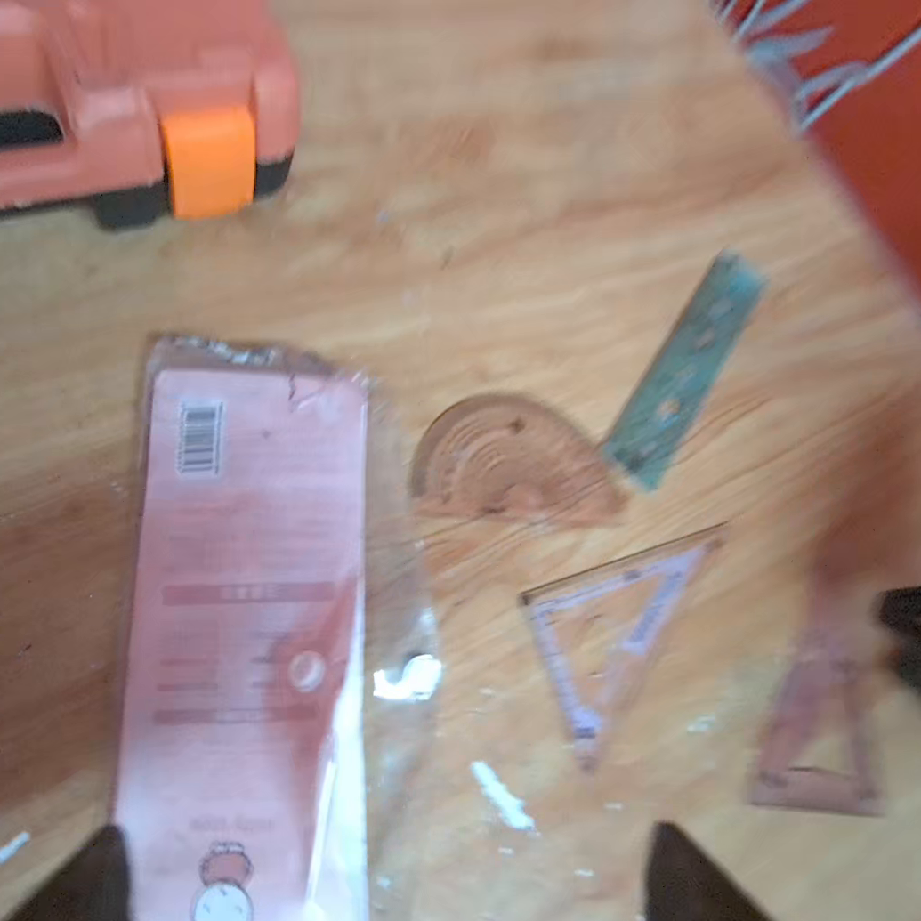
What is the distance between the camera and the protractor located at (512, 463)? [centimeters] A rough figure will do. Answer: It's 24 centimeters away.
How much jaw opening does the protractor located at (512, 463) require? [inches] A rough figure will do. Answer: 2 inches
